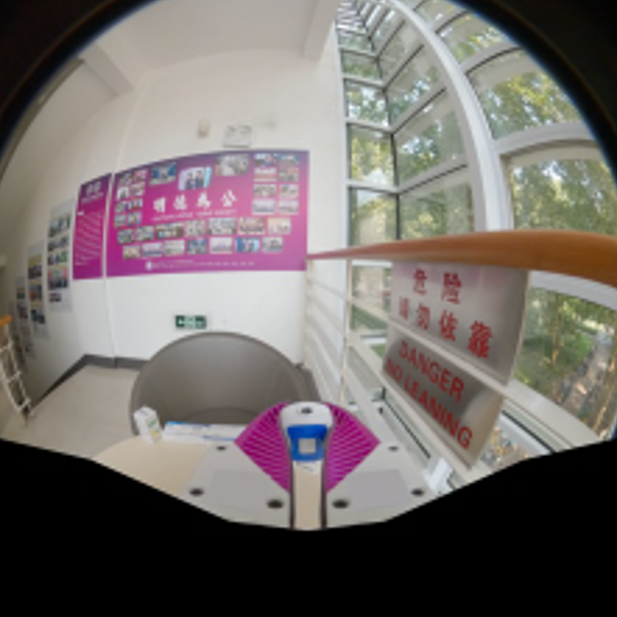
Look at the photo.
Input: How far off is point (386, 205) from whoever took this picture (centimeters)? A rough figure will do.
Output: about 235 cm
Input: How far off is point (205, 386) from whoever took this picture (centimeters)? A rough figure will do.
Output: about 103 cm
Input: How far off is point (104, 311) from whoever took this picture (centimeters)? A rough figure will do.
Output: about 198 cm
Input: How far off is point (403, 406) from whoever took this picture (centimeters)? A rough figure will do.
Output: about 49 cm
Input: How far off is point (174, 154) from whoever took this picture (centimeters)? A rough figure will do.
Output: about 178 cm
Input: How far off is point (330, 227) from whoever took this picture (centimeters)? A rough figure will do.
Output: about 219 cm
